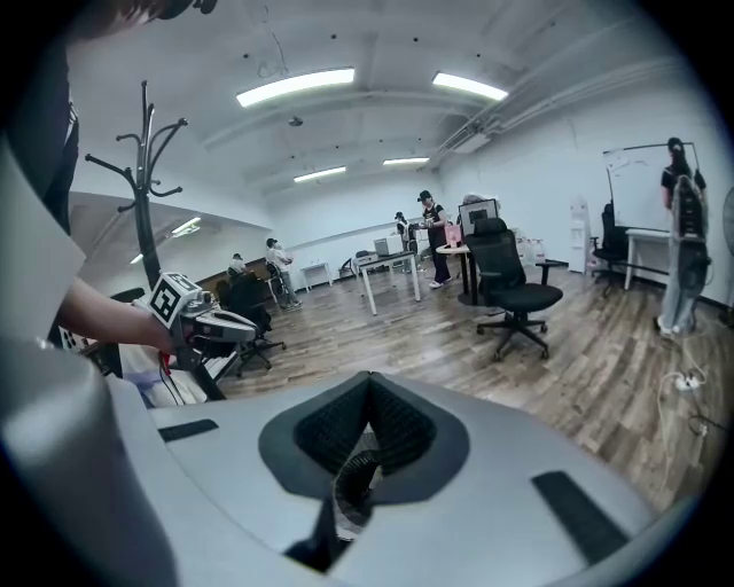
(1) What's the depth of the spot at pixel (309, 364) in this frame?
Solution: about 1.63 metres
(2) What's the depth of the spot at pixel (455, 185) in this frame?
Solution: about 4.38 metres
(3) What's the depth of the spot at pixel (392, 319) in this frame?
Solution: about 2.19 metres
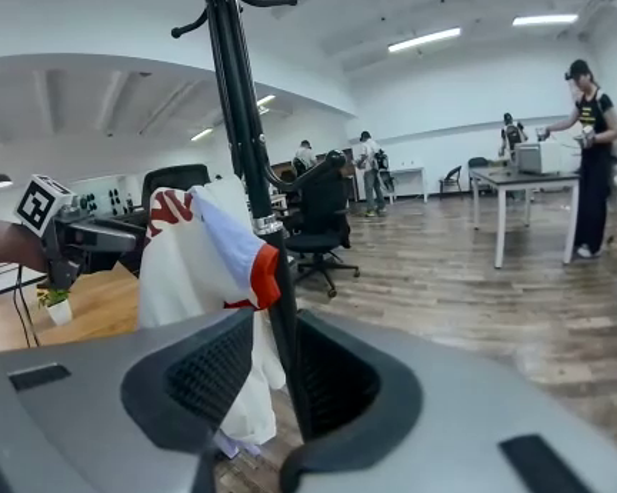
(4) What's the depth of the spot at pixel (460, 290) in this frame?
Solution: about 1.56 metres
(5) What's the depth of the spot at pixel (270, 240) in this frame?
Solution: about 0.30 metres
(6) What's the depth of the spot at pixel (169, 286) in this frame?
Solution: about 0.22 metres
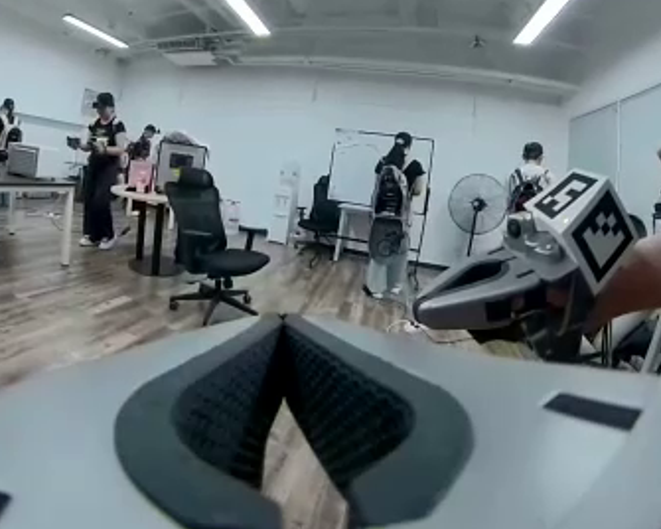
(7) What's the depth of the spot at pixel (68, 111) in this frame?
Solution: about 3.57 metres
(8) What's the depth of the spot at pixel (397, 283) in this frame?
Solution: about 3.25 metres
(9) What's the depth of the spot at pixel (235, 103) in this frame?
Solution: about 4.21 metres
